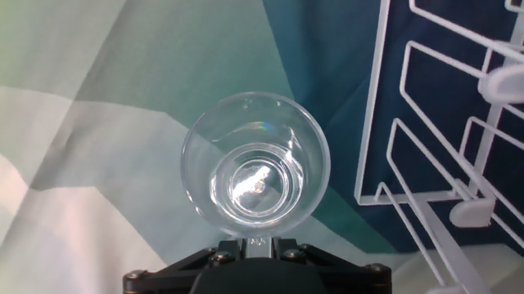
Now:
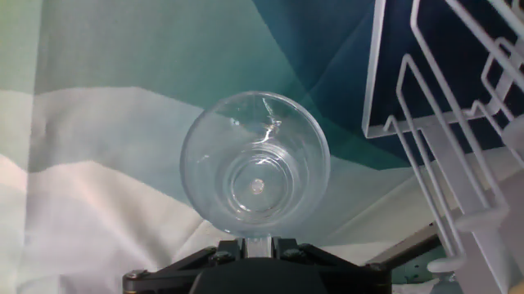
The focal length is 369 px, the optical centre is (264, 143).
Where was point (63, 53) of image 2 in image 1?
[113, 67]
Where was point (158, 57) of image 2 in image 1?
[190, 86]
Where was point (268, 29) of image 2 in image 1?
[285, 78]
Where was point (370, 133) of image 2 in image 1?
[362, 200]
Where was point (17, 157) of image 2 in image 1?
[25, 167]
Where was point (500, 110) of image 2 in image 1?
[479, 198]
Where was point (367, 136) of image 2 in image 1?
[359, 203]
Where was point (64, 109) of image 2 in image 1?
[91, 122]
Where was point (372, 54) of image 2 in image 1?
[367, 117]
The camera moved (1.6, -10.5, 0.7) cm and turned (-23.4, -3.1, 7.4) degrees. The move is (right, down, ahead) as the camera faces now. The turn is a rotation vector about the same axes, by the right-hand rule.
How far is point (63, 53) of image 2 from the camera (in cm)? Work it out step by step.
Same point in image 1: (113, 67)
Lens distortion: small
With the camera's turn undone = (113, 67) rotated by (23.4, 3.1, -7.4) degrees = (91, -87)
Disparity in y = -87 - 53 = -140 px
Pixels from centre = -87 - 143 = -230 px
Depth = (focal length × move down - pixels from centre × move ahead) / disparity = (369 × (-10.5) - (-230) × 0.7) / (-140) = (-3874.5 - (-161)) / (-140) = -3713.5 / (-140) = 26.5 cm
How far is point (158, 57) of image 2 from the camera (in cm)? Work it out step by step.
Same point in image 1: (190, 86)
Lens distortion: small
With the camera's turn undone = (190, 86) rotated by (23.4, 3.1, -7.4) degrees = (182, -76)
Disparity in y = -76 - 57 = -133 px
Pixels from centre = -76 - 143 = -219 px
Depth = (focal length × move down - pixels from centre × move ahead) / disparity = (369 × (-10.5) - (-219) × 0.7) / (-133) = (-3874.5 - (-153.3)) / (-133) = -3721.2 / (-133) = 28.0 cm
